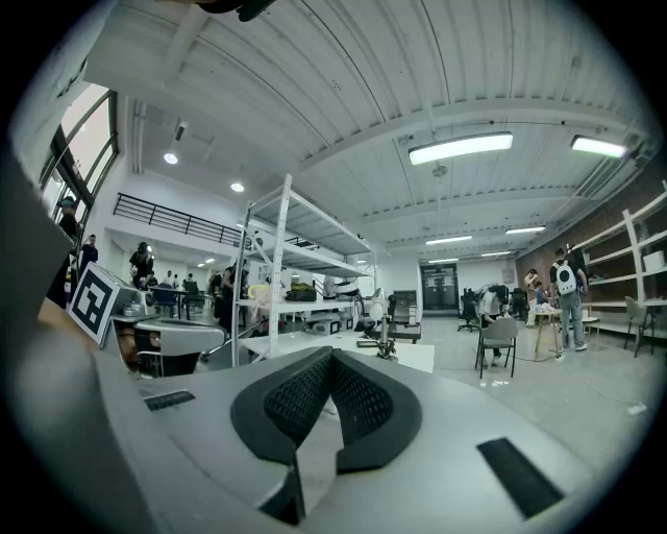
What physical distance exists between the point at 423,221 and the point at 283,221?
3.718 metres

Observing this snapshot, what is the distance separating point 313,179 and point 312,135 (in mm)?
833

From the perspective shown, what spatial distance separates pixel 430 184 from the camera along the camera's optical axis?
223.3cm

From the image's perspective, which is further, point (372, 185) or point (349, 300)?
point (372, 185)

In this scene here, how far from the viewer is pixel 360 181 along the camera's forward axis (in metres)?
2.375

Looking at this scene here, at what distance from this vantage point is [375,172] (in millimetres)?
2146

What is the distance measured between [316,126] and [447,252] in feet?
18.654

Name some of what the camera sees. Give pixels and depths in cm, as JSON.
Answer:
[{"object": "lamp", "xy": [383, 343], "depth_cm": 67.7}]

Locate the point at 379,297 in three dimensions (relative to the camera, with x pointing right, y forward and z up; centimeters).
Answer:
(17.3, 56.4, -11.7)

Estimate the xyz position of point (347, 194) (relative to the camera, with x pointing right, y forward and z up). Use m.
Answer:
(0.259, 2.740, 1.328)

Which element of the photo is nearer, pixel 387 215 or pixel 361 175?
pixel 361 175

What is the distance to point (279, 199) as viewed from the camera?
3.918 ft

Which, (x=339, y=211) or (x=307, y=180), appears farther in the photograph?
(x=339, y=211)

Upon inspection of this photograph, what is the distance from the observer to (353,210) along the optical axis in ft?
10.741

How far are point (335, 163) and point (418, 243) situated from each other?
3.795 m

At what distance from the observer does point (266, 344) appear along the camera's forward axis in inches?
44.74

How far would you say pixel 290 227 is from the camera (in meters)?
1.771

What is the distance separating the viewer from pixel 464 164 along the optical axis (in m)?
1.644
